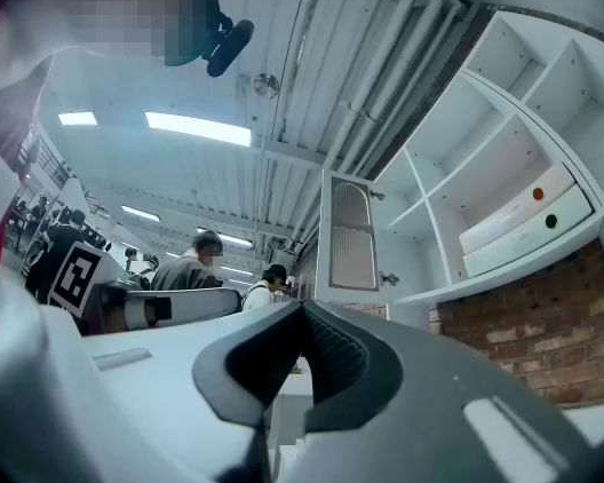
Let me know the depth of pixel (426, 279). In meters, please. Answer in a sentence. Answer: It's 0.72 m away.
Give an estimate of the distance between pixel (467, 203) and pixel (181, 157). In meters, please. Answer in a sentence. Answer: That's roughly 3.09 m.
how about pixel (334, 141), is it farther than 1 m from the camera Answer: Yes.
